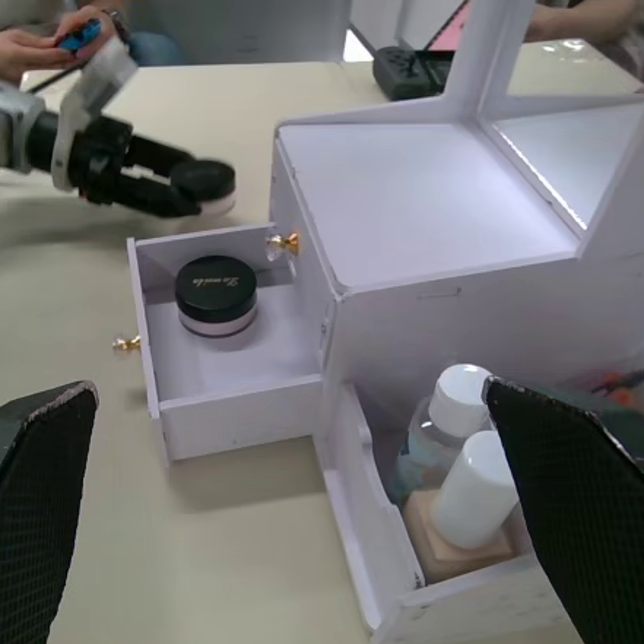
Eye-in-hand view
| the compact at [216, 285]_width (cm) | 5 |
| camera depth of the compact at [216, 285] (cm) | 36 |
